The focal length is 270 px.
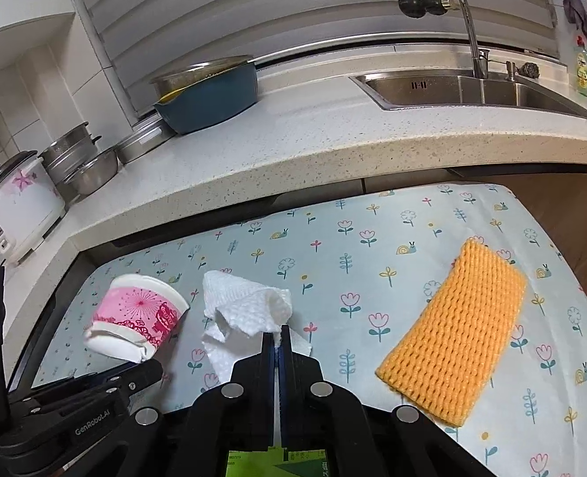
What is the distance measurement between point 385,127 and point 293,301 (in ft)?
0.740

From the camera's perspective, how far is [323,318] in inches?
8.05

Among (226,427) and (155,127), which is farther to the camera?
(155,127)

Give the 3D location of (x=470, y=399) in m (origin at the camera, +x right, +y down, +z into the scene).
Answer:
(0.105, 0.088, 0.114)

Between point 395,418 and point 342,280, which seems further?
point 342,280

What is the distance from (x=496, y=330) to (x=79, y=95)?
1257mm

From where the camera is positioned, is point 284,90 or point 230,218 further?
point 284,90

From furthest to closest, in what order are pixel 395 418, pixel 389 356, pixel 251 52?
1. pixel 251 52
2. pixel 389 356
3. pixel 395 418

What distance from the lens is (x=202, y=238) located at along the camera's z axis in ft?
1.140

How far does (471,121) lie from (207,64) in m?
0.658

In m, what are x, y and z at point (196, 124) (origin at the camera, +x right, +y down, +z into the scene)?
(-0.220, -0.270, 0.577)

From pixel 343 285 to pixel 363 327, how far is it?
1.77 inches

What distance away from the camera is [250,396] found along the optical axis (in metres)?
0.076

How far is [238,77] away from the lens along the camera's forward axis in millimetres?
541

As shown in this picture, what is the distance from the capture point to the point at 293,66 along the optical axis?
703 mm

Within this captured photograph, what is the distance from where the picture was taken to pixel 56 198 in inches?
19.76

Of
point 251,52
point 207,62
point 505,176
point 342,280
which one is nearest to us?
point 342,280

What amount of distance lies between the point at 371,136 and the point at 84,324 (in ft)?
1.458

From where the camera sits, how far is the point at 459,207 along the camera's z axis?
0.256m

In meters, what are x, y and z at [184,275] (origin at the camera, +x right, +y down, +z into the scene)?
(-0.126, 0.042, 0.300)

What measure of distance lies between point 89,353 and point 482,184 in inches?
20.52

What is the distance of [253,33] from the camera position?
0.662 meters

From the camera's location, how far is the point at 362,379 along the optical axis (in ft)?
0.518
